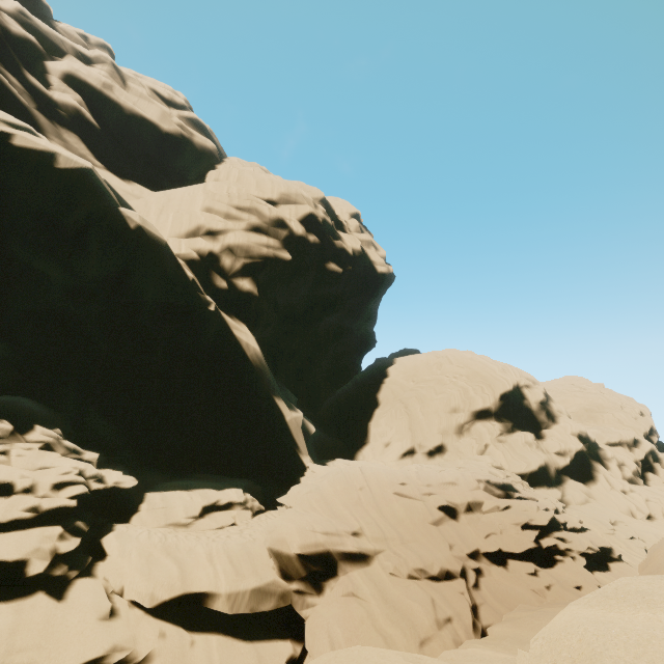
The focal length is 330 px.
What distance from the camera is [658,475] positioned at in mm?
33375

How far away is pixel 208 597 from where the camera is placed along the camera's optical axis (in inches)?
348

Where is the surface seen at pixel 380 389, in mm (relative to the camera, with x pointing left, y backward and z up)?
(-4182, -28781, -4992)

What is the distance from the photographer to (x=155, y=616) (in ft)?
27.8

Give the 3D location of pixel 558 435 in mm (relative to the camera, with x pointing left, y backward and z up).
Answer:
(-18991, -27812, -8648)

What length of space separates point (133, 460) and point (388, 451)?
53.0ft

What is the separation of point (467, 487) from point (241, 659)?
1204 cm

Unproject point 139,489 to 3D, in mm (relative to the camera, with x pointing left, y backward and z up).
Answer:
(7654, -13203, -6251)

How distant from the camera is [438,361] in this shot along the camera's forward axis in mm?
30219

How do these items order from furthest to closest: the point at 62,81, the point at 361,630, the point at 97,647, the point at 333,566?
the point at 62,81
the point at 333,566
the point at 361,630
the point at 97,647

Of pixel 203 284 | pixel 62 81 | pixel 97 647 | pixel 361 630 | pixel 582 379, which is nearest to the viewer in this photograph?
pixel 97 647

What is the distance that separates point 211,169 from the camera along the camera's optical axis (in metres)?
38.7

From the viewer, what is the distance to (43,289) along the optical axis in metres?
15.5

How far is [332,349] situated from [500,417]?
56.1ft

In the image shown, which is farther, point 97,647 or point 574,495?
point 574,495

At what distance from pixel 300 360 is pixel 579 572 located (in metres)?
22.2

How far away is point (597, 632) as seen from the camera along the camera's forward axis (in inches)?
68.9

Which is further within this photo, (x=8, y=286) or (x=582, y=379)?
(x=582, y=379)

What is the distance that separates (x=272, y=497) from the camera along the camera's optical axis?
16.3m

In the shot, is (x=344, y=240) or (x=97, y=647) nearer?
(x=97, y=647)

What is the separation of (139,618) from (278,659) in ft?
12.0

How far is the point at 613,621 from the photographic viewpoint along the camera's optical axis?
72.1 inches

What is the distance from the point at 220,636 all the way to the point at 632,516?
3160cm
